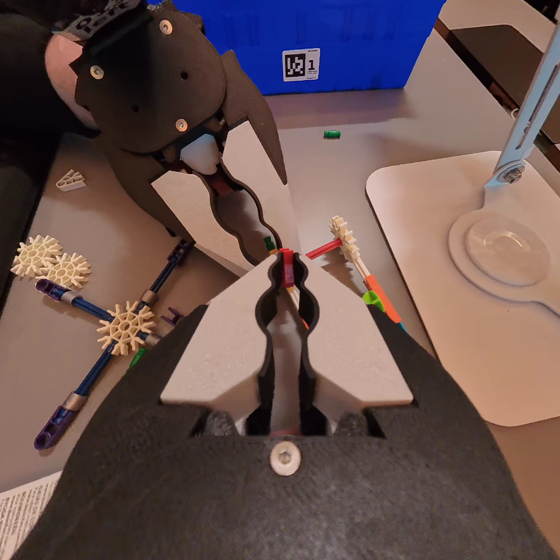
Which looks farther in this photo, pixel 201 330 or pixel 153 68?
pixel 153 68

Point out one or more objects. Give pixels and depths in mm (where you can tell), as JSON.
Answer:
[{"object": "red connector", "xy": [287, 270]}, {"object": "blue bin", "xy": [314, 22], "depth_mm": 249}]

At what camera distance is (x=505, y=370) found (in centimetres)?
16.7

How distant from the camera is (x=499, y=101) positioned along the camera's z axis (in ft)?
1.020

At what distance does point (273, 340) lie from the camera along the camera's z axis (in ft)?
0.612

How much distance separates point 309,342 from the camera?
0.259ft

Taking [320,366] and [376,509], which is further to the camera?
[320,366]

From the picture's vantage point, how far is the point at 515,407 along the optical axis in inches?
6.20

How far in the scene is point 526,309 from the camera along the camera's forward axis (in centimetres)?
18.4

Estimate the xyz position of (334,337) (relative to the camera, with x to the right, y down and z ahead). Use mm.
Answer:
(17, 18, 80)

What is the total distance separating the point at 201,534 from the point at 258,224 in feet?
0.695

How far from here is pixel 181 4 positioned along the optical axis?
0.235 m

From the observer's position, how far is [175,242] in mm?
227

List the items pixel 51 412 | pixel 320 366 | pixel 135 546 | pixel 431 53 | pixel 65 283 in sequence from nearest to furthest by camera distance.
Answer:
pixel 135 546, pixel 320 366, pixel 51 412, pixel 65 283, pixel 431 53

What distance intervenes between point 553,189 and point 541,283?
0.119m

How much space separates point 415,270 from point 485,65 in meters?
0.343

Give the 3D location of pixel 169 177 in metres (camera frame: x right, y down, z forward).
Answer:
(-0.063, -0.059, 0.150)

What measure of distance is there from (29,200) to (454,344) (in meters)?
0.374
